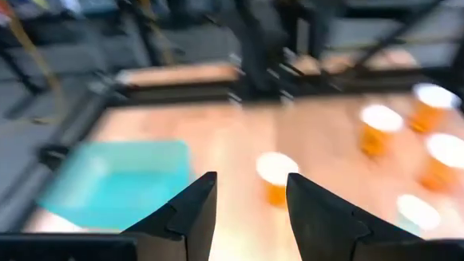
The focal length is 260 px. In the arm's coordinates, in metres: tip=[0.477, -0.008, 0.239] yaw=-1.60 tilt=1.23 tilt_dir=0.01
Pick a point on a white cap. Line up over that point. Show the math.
White cap: pixel (379, 116)
Where the gripper would land: below the picture
Gap right in the picture ~ 0.194 m
Gap up in the picture ~ 0.245 m
Picture right, in the arm's axes = (cos(yaw), sin(yaw)) = (cos(-1.60), sin(-1.60)) = (-0.029, -1.000)
Picture up, in the arm's axes = (-sin(yaw), cos(yaw)) = (1.000, -0.029)
Move = gap right * picture right + gap up * picture up = 0.194 * (-0.029, -1.000) + 0.245 * (1.000, -0.029) = (0.239, -0.201) m
Target = tip + move = (0.477, -0.008) + (0.239, -0.201) = (0.716, -0.209) m
Length of the move = sqrt(0.239**2 + (-0.201)**2) = 0.312 m
Lined up before moving (within 0.02 m)? 0.312 >= 0.02, so no
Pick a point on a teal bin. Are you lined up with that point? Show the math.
Teal bin: pixel (120, 178)
Where the gripper would land: below the picture
Gap right in the picture ~ -0.231 m
Gap up in the picture ~ 0.231 m
Picture right, in the arm's axes = (cos(yaw), sin(yaw)) = (cos(-1.60), sin(-1.60)) = (-0.029, -1.000)
Picture up, in the arm's axes = (-sin(yaw), cos(yaw)) = (1.000, -0.029)
Move = gap right * picture right + gap up * picture up = -0.231 * (-0.029, -1.000) + 0.231 * (1.000, -0.029) = (0.238, 0.224) m
Target = tip + move = (0.477, -0.008) + (0.238, 0.224) = (0.715, 0.216) m
Length of the move = sqrt(0.238**2 + 0.224**2) = 0.327 m
Lined up (within 0.02 m)? 0.327 >= 0.02, so no
